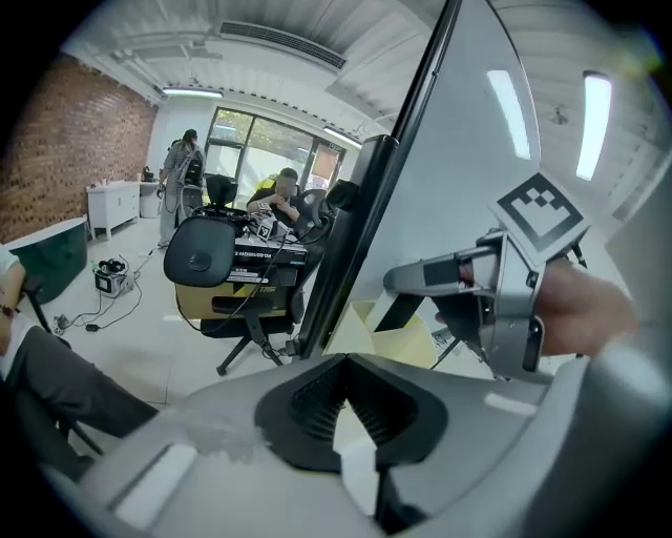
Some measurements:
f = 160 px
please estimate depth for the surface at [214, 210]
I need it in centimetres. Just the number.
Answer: 49.3
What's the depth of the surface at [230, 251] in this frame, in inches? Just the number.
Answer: 18.2
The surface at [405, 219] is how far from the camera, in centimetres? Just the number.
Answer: 16.1
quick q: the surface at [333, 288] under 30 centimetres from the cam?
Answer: yes
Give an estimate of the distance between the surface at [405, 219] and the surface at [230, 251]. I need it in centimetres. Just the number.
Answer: 52.4
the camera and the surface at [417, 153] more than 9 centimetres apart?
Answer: yes
